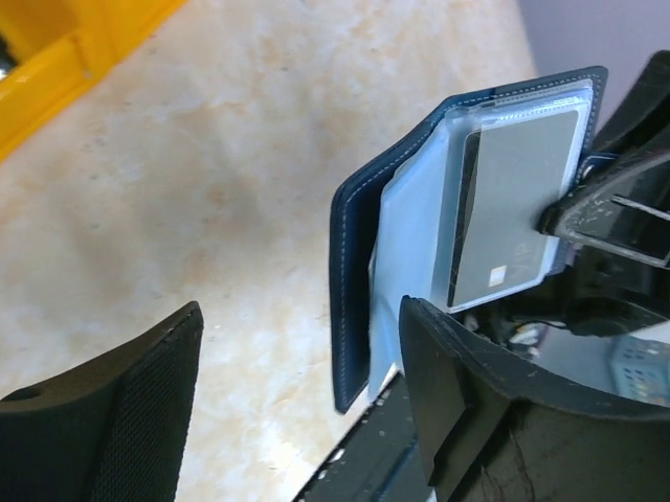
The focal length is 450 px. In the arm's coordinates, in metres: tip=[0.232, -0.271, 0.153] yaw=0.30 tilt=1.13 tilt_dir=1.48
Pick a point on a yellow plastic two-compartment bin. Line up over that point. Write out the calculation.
Yellow plastic two-compartment bin: pixel (70, 37)
Going straight down, the gripper lands at: (307, 309)
Error right in the image ≈ -0.061 m
Error up in the image ≈ 0.113 m
Image right, in the arm's axes = (cos(yaw), sin(yaw)) = (cos(0.30), sin(0.30)) = (0.955, 0.296)
Image up, in the arm's axes = (-sin(yaw), cos(yaw)) = (-0.296, 0.955)
Move = error right × image right + error up × image up = -0.061 × (0.955, 0.296) + 0.113 × (-0.296, 0.955) = (-0.092, 0.090) m
Goal = tip + move = (0.232, -0.271) + (-0.092, 0.090) = (0.140, -0.181) m
Length of the move = √((-0.092)² + 0.090²) = 0.129 m
Lined up already (within 0.02 m)? 0.129 ≥ 0.02, so no
